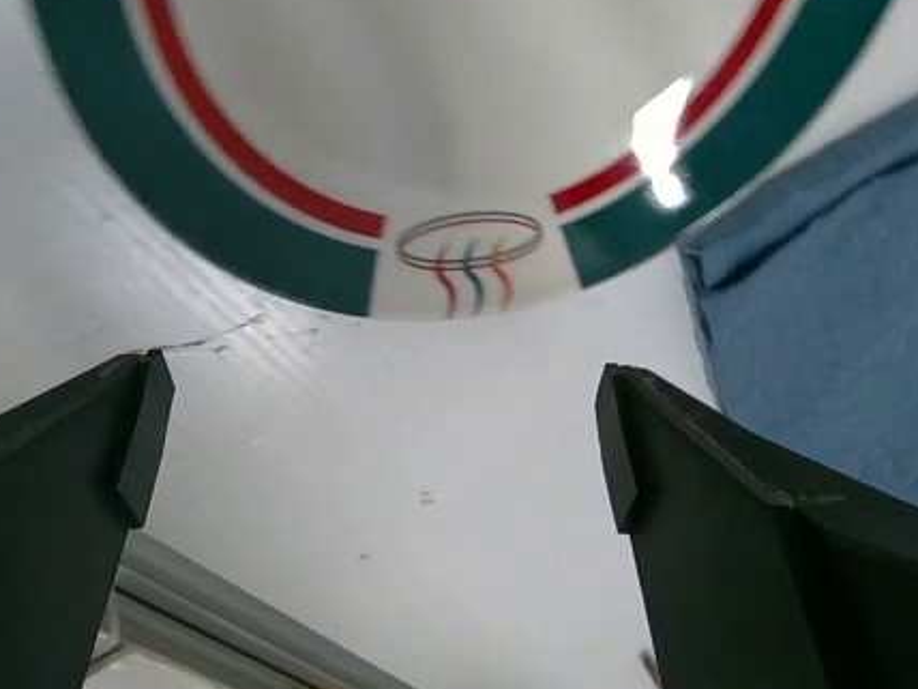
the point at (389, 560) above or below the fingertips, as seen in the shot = below
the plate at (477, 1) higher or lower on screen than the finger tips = higher
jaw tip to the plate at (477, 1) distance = 9.9 cm
